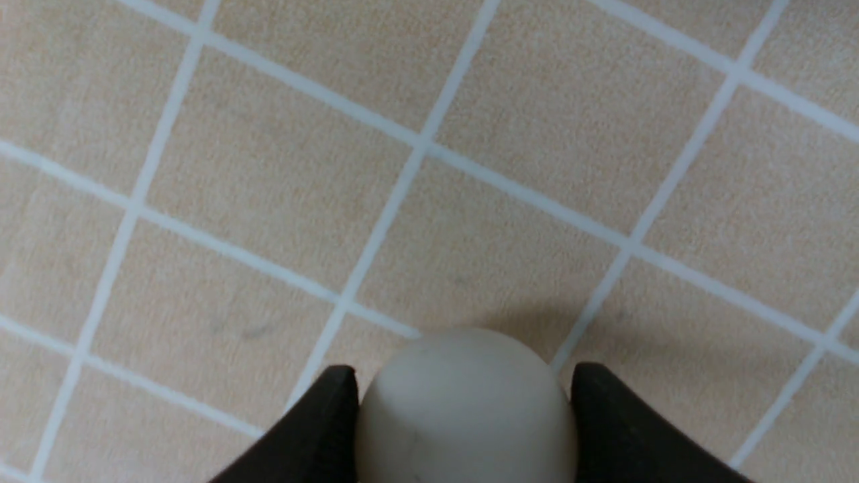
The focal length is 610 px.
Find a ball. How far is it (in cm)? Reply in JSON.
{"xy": [466, 420], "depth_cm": 9.3}
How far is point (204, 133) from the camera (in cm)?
12.3
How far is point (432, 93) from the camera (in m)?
0.119
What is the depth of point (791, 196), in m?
0.122
